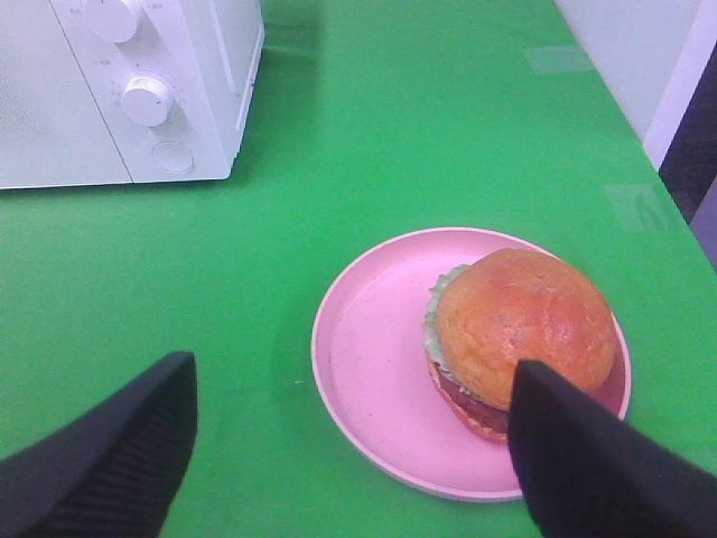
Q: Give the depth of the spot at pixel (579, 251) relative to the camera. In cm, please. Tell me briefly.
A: Somewhere near 46.3 cm.
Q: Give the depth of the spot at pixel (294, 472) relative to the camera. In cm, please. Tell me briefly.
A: Somewhere near 35.7 cm.
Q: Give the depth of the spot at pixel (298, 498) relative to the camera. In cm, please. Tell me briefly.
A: Somewhere near 34.7 cm.
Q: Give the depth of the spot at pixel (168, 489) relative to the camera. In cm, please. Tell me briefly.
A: Somewhere near 10.3 cm.
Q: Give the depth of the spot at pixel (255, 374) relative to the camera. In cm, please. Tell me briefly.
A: Somewhere near 40.4 cm.
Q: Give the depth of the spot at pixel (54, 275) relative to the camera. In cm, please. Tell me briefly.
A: Somewhere near 47.7 cm.
